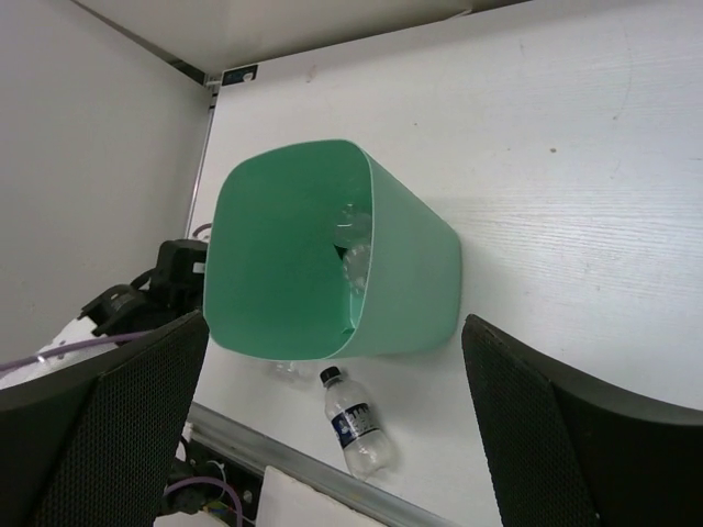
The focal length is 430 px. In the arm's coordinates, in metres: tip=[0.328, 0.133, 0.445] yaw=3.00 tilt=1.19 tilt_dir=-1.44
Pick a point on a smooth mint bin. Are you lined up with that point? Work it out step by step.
Smooth mint bin: at (412, 276)
Spot straight below the gripper: (552, 350)
Error right in the image ≈ -0.091 m
Error up in the image ≈ 0.068 m
Image right, in the arm's axes = (cos(yaw), sin(yaw)) = (cos(3.00), sin(3.00)) = (-0.990, 0.141)
Image up, in the arm's axes = (-sin(yaw), cos(yaw)) = (-0.141, -0.990)
Move = error right × image right + error up × image up = -0.091 × (-0.990, 0.141) + 0.068 × (-0.141, -0.990) = (0.081, -0.080) m
Goal = tip + move = (0.328, 0.133) + (0.081, -0.080) = (0.409, 0.053) m
Distance to move = √(0.081² + (-0.080)²) = 0.114 m
Lined up (within 0.02 m)? 0.114 ≥ 0.02, so no
